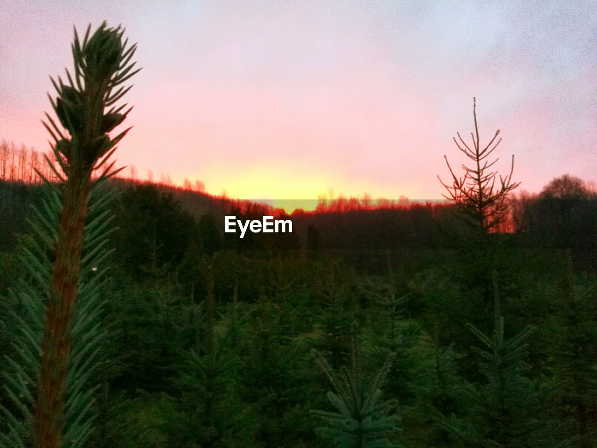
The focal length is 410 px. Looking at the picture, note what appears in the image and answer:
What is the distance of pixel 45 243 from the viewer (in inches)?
21.2

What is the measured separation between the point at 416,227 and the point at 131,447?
1660 inches

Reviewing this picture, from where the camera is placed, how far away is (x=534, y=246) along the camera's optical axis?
285 inches

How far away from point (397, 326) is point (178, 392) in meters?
6.33

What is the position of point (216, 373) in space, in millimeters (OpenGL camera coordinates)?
(-992, -1801, -4914)

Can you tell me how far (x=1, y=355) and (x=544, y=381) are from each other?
25.7 feet

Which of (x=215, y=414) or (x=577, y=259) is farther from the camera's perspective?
(x=577, y=259)

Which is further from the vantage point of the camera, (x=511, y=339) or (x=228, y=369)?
(x=228, y=369)

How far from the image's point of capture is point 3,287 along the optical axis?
16.5 feet

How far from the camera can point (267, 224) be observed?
34.5m

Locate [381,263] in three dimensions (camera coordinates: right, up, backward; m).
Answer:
(8.41, -4.00, -41.44)

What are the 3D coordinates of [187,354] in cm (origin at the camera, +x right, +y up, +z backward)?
(-153, -181, -565)

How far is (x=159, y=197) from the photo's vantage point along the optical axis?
3088 cm

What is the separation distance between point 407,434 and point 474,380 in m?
3.30

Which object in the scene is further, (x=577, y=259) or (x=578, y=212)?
(x=578, y=212)

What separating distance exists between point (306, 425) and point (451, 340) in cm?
285

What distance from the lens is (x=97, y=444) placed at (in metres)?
4.14

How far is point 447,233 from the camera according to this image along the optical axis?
689 centimetres

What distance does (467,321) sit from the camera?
632 centimetres

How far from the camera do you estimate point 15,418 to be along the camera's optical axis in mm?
528

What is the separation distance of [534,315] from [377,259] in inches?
1376

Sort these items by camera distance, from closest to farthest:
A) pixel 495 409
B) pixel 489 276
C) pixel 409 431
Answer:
1. pixel 495 409
2. pixel 489 276
3. pixel 409 431

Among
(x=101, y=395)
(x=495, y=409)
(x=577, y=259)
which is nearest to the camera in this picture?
(x=495, y=409)
